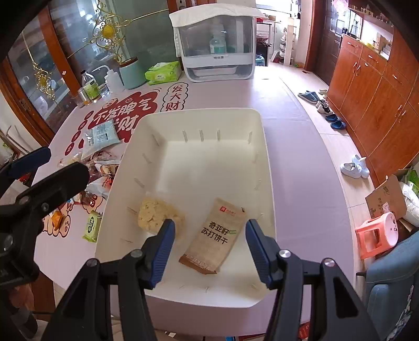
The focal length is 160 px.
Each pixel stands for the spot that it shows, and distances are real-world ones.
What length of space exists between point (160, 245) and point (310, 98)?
2145 mm

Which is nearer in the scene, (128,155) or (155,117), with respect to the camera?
(128,155)

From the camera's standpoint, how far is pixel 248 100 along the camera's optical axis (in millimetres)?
419

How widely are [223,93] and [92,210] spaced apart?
483mm

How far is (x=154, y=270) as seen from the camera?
0.222 ft

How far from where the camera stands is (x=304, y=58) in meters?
1.92

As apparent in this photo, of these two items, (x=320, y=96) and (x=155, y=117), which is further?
(x=320, y=96)

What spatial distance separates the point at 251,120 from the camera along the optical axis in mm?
284

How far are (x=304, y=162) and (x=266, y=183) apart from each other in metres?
0.16

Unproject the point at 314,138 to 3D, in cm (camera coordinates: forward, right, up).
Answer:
(33.2, 26.3, 10.6)

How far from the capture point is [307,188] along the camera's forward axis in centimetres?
27.4

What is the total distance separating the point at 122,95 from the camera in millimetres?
548

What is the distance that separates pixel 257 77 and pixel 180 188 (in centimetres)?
50.4

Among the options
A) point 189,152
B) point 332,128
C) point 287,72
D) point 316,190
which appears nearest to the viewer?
point 316,190

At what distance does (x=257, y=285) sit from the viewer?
189mm

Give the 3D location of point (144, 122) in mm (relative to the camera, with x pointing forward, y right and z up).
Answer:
(298, -136, 120)

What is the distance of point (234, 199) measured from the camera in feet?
0.91

